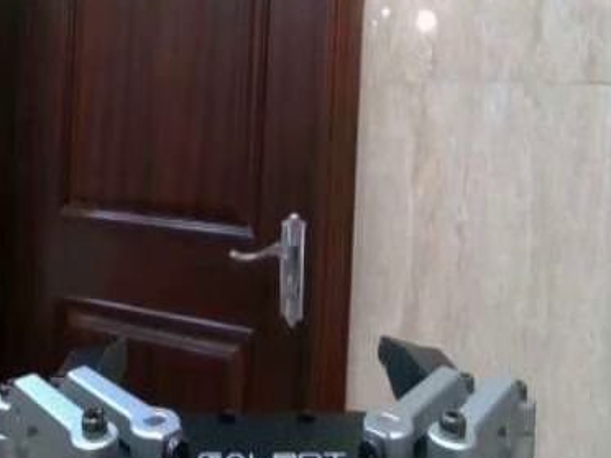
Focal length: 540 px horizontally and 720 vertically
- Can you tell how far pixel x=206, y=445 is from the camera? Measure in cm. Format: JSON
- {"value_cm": 12.9}
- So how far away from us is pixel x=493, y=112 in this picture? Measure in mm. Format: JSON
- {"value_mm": 792}
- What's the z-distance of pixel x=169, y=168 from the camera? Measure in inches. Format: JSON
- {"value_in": 39.6}
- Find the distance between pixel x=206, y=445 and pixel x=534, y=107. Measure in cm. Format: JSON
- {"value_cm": 75.3}
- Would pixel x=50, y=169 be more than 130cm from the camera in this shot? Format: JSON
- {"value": false}
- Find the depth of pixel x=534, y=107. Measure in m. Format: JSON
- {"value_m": 0.782}
